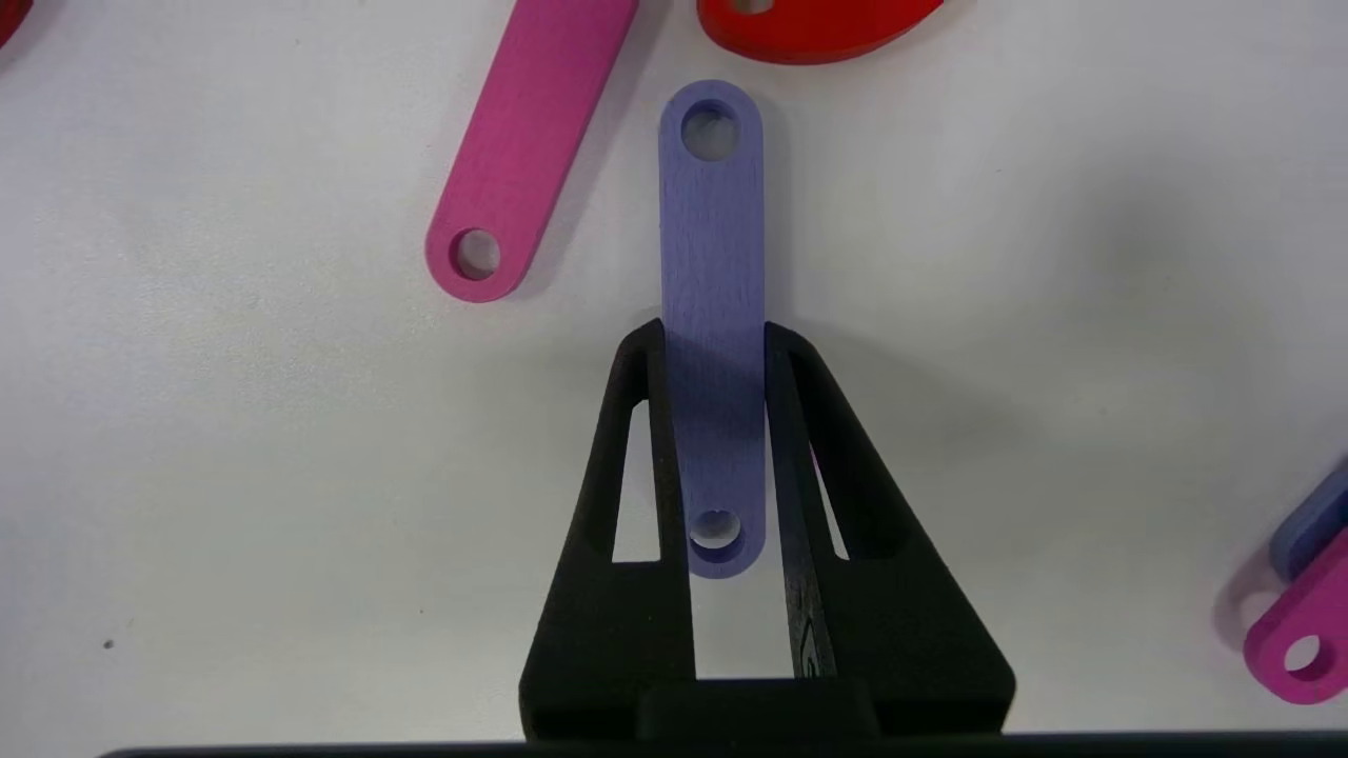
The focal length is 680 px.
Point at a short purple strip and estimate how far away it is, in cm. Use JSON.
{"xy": [713, 316], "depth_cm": 11.3}
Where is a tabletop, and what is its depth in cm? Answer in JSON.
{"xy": [210, 473], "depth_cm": 13.0}
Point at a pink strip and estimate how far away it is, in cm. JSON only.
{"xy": [528, 157], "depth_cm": 11.6}
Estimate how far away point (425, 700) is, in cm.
13.8
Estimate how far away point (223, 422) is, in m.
0.129
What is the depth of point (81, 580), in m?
0.133
